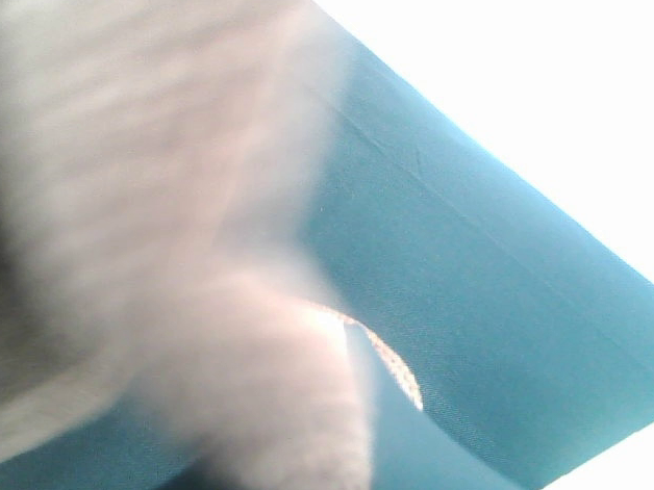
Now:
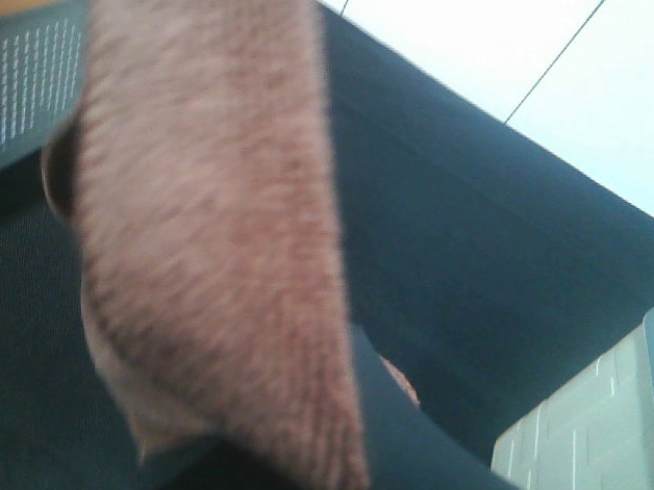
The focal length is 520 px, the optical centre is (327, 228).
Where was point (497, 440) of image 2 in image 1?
out of view
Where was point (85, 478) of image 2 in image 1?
out of view
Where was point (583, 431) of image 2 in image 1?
out of view
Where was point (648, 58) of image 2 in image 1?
out of view
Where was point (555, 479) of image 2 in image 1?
out of view
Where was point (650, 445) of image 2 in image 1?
out of view
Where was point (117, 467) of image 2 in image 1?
out of view
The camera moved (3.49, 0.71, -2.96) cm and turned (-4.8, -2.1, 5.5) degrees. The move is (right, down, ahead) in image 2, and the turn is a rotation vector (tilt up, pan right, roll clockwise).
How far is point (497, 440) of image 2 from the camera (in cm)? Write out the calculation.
Match in image 1: out of view, so can't triangulate
Depth by eye ≈ 43.8 cm
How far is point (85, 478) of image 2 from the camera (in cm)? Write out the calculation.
Match in image 1: out of view, so can't triangulate
Depth by eye ≈ 31.7 cm
